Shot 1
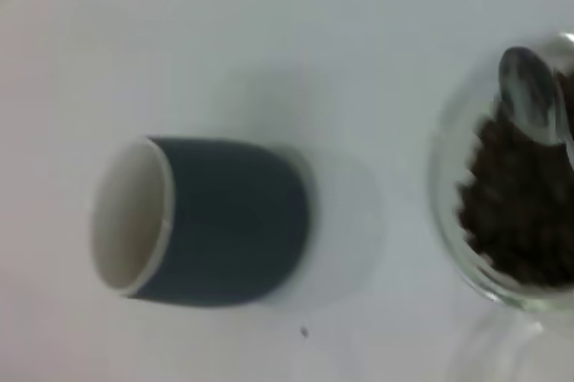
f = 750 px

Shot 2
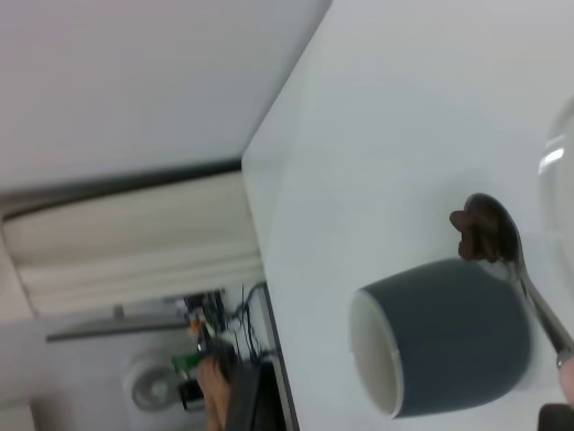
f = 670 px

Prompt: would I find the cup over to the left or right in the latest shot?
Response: Right

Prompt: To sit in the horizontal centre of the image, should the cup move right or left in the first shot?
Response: Right

